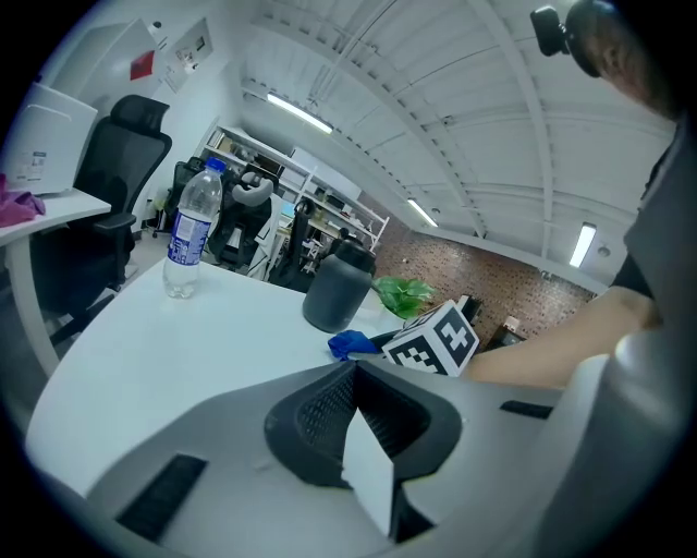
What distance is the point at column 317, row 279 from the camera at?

About 37.9 centimeters.

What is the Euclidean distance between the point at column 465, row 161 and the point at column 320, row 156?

About 291.6 centimeters.

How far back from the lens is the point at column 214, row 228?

About 116.0 centimeters.

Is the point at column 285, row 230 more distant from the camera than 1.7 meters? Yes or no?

Yes.

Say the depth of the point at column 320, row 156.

About 320.4 centimeters.

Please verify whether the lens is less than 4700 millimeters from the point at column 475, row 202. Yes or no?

Yes.

